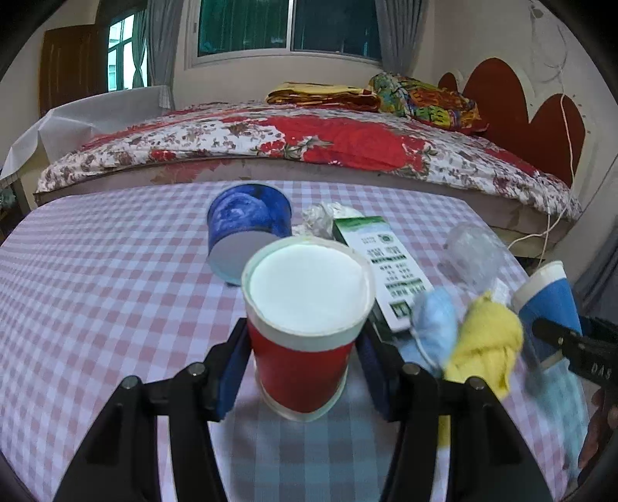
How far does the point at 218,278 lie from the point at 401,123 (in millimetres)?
743

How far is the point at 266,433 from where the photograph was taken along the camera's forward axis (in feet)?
0.38

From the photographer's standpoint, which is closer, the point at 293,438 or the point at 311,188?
the point at 293,438

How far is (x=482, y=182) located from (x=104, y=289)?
0.68 m

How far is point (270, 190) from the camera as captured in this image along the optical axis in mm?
188

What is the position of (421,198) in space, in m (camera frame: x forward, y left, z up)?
(0.365, -0.209, 0.114)

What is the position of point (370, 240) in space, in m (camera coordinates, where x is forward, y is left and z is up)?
(0.200, -0.059, 0.020)

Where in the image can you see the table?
(97, 290)

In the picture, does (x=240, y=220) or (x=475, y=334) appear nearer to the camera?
(x=475, y=334)

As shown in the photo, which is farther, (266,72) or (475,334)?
(266,72)

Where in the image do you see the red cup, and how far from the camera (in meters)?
(303, 348), 0.078 meters

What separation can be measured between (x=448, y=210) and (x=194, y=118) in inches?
27.08

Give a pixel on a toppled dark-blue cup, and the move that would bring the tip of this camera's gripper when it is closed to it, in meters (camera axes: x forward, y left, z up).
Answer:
(247, 228), offset (0.031, 0.038, 0.059)

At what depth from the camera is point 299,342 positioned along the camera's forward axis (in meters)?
0.08

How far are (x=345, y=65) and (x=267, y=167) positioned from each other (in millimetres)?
1778

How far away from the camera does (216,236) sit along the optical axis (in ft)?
0.55

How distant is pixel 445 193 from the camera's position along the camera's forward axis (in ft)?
1.34

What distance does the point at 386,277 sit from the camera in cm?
16.9

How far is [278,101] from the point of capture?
2.804 ft

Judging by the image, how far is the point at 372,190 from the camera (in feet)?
1.22
